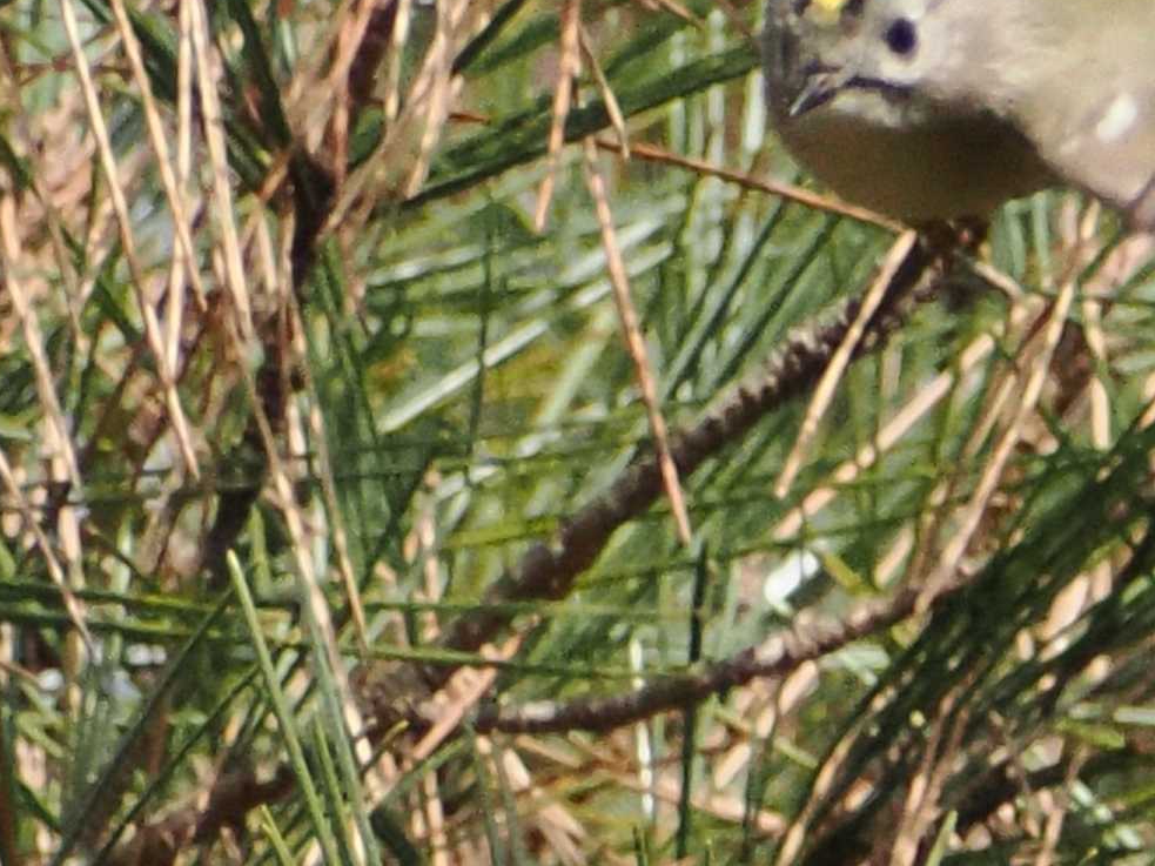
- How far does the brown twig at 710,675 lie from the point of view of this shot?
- 394 mm
